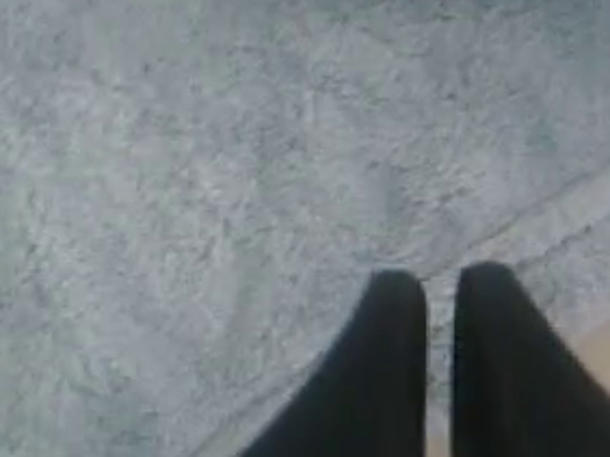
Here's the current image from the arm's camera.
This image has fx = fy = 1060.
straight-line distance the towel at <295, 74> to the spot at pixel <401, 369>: 4 inches.
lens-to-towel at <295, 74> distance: 7 inches.
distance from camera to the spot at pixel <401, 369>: 4 inches.
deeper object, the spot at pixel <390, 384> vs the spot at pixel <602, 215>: The spot at pixel <602, 215>.
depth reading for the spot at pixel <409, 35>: 7 inches.
